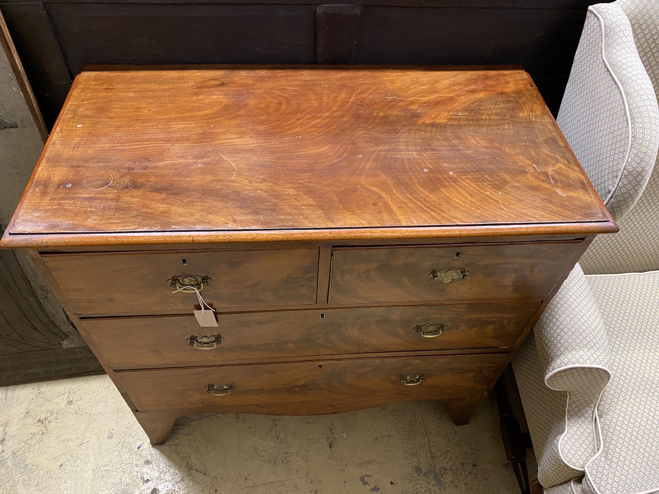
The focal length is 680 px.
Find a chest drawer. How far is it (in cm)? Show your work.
Location: (306, 332)
Endpoints: (98, 345), (527, 322)
Span in the image = √((527 - 98)² + (345 - 322)²) = 430 px
True span ≈ 89.0 cm
Depth = focal length × true span / span in the image = 680 × 89.0 / 430 = 140.7 cm
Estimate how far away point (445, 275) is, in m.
1.288
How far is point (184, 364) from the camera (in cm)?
145.6
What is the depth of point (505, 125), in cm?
135.6
